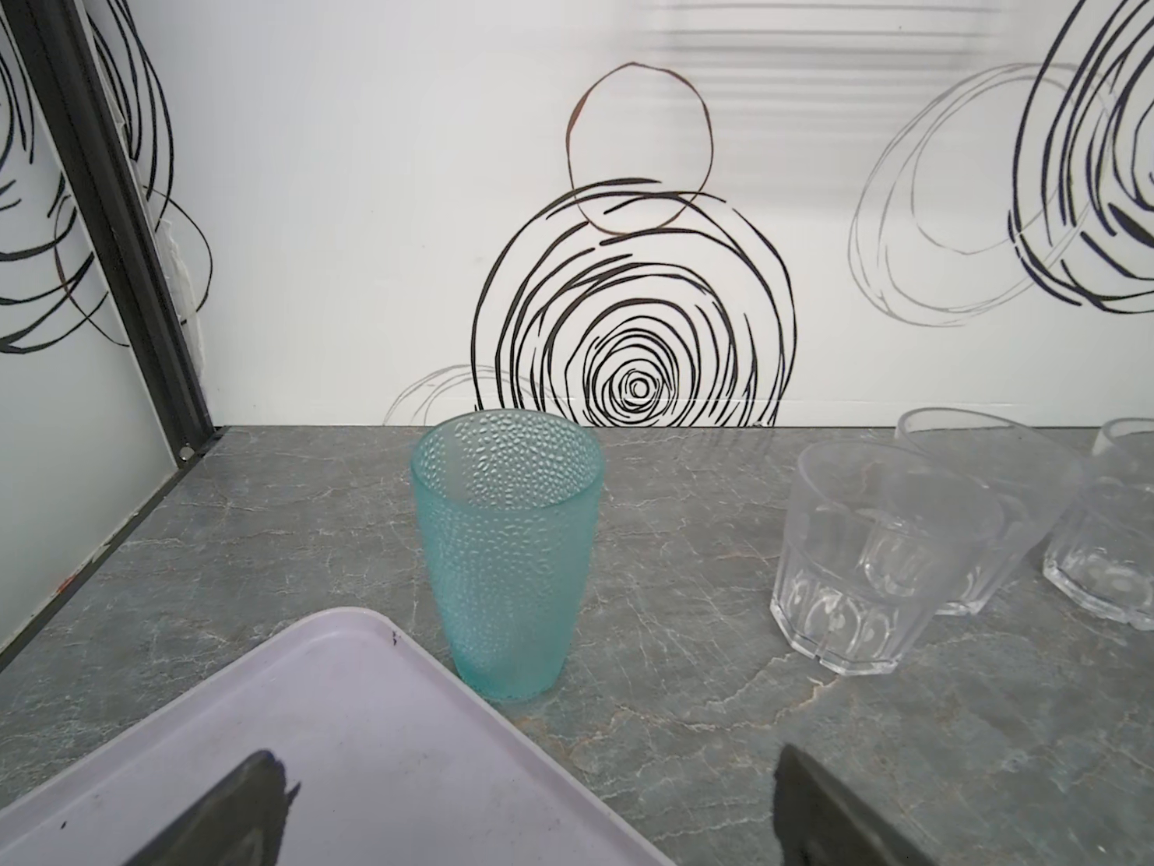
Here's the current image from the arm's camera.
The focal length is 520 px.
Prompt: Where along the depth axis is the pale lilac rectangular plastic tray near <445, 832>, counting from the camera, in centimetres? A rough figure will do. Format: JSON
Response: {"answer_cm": 21}

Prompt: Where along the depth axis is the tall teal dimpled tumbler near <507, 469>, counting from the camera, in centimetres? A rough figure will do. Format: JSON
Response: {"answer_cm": 25}

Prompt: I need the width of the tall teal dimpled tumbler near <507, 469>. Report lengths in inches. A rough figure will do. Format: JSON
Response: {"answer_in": 3}

